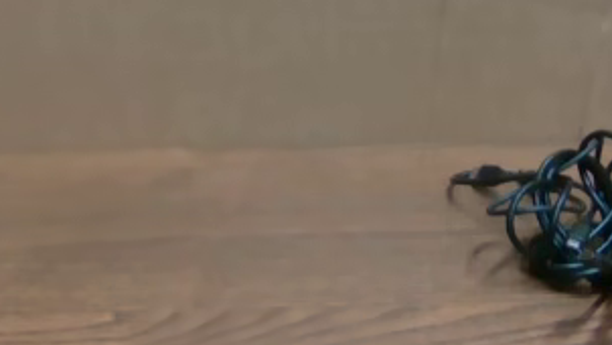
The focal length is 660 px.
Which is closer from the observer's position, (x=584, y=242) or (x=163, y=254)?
(x=584, y=242)

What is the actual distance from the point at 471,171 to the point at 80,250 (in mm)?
321

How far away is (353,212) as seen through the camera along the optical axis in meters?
0.51

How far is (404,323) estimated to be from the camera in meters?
0.38

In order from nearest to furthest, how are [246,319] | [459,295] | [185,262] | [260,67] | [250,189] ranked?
[246,319] → [459,295] → [185,262] → [250,189] → [260,67]

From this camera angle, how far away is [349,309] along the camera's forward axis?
39.6cm

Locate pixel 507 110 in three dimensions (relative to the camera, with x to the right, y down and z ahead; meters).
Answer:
(0.187, -0.056, 0.628)

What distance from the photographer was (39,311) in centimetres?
39.0

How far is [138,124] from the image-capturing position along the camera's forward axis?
607 millimetres

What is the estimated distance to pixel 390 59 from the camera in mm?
600

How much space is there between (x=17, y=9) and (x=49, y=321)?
301mm

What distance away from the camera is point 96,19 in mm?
567

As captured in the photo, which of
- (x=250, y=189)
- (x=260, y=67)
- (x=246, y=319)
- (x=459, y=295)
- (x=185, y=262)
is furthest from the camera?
(x=260, y=67)

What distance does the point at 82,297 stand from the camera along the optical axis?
0.40 meters

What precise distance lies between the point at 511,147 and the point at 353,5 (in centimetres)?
19.7

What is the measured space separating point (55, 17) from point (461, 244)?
38.2cm

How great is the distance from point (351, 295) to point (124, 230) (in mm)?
180

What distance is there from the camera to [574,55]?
612 mm

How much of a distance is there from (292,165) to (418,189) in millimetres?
113

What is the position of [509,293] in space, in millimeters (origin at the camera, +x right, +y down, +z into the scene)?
(128, 76, 414)

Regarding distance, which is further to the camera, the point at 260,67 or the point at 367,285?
the point at 260,67

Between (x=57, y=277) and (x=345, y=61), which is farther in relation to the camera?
(x=345, y=61)

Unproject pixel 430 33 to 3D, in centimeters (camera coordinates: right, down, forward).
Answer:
(10.8, -12.0, 59.4)
